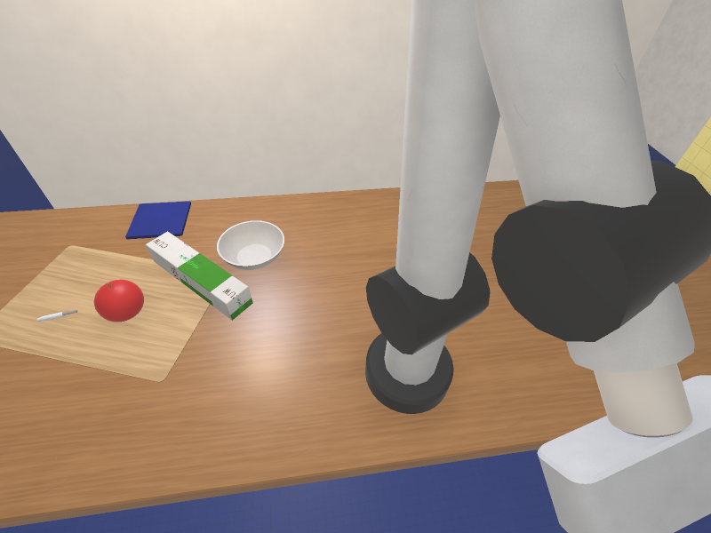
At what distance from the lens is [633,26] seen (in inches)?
37.09

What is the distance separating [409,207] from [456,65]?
0.11 m

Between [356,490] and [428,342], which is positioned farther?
[356,490]

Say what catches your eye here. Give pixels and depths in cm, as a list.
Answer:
- tile [159, 219]: 73.2 cm
- bowl [251, 244]: 69.5 cm
- box [201, 274]: 59.0 cm

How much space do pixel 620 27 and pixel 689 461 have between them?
246mm

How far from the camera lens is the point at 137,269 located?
650mm

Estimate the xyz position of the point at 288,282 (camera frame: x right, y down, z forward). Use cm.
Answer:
(-11.2, 2.6, 64.1)

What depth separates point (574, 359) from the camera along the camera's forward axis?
0.25 meters

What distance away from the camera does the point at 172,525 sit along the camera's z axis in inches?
43.10

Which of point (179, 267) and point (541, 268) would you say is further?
point (179, 267)

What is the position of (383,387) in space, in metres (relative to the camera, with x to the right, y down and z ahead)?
(0.035, 0.151, 0.479)

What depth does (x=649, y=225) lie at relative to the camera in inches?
7.99

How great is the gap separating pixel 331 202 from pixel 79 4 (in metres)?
0.63

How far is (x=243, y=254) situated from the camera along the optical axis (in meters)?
0.68

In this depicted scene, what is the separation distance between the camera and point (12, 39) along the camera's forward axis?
31.12 inches

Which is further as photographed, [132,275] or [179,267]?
[132,275]

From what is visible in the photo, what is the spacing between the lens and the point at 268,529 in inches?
43.02

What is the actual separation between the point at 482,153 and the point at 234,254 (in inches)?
19.92
